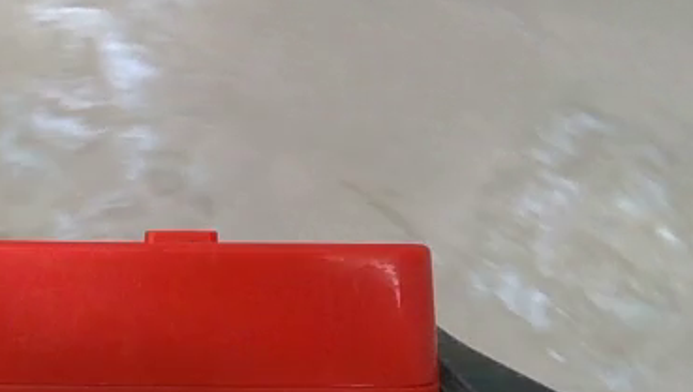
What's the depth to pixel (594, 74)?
294mm.
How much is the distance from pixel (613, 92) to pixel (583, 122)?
14mm.
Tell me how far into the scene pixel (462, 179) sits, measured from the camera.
298mm.
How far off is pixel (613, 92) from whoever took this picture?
294mm.
